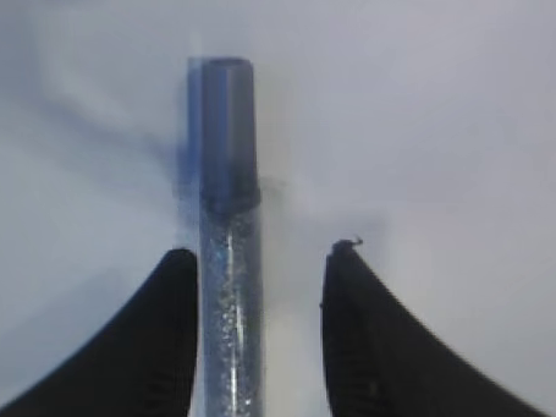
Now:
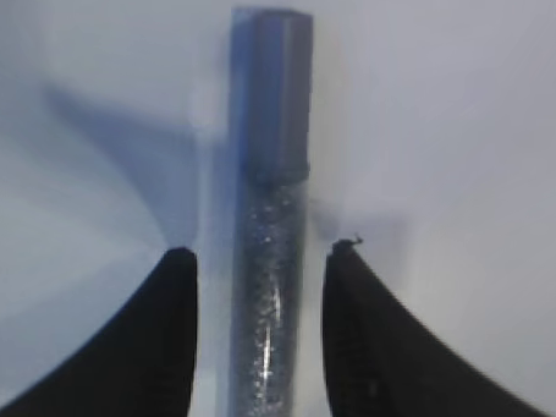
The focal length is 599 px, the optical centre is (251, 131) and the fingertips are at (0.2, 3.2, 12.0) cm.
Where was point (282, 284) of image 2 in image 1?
[242, 302]
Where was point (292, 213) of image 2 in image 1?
[246, 236]
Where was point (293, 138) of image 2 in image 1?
[243, 171]
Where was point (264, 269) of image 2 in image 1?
[224, 289]
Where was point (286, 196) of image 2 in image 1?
[240, 222]
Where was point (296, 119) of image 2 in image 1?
[244, 153]
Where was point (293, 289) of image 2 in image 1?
[253, 305]
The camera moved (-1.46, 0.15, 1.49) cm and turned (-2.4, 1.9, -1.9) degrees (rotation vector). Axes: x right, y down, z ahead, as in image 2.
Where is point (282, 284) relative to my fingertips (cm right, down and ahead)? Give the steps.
Same point in image 1: (242, 302)
Lens distortion: small
Corrected for the turn = (242, 302) rotated by (2.4, -1.9, 1.9) degrees = (217, 275)
Shift in x = 217 - 282 = -65 px
Pixels from centre = 217 - 251 = -34 px
Depth = (focal length * move right - pixels from centre * move ahead) / shift = (599 * (-1.46) - (-34) * 1.49) / (-65) = (-874.54 - (-50.66)) / (-65) = -823.88 / (-65) = 12.7 cm
Right of the camera = (x - centre x) * depth / focal length = (282 - 251) * 12.7 / 599 = 0.7 cm
Down from the camera = (y - centre y) * depth / focal length = (284 - 131) * 12.7 / 599 = 3.2 cm
Offset = (right, down, depth) - fingertips = (0.7, 3.2, 12.7) - (0.2, 3.2, 12.0) = (0.5, 0.0, 0.7) cm
Between the fingers? maybe
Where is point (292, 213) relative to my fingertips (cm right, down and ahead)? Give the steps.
Same point in image 1: (246, 236)
Lens distortion: small
Corrected for the turn = (246, 236) rotated by (2.4, -1.9, 1.9) degrees = (223, 210)
Shift in x = 223 - 292 = -69 px
Pixels from centre = 223 - 251 = -28 px
Depth = (focal length * move right - pixels from centre * move ahead) / shift = (599 * (-1.46) - (-28) * 1.49) / (-69) = (-874.54 - (-41.72)) / (-69) = -832.82 / (-69) = 12.1 cm
Right of the camera = (x - centre x) * depth / focal length = (292 - 251) * 12.1 / 599 = 0.8 cm
Down from the camera = (y - centre y) * depth / focal length = (213 - 131) * 12.1 / 599 = 1.7 cm
Offset = (right, down, depth) - fingertips = (0.8, 1.7, 12.1) - (0.2, 3.2, 12.0) = (0.6, -1.5, 0.1) cm
Between the fingers? maybe
